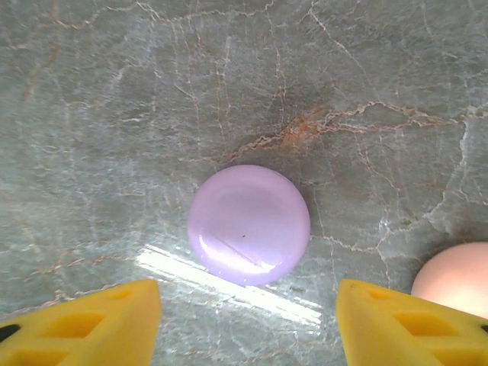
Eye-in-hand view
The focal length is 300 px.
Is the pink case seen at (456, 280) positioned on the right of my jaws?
Yes.
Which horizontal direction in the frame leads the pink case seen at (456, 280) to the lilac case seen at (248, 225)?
left
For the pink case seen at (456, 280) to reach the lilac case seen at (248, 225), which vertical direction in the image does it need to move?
up
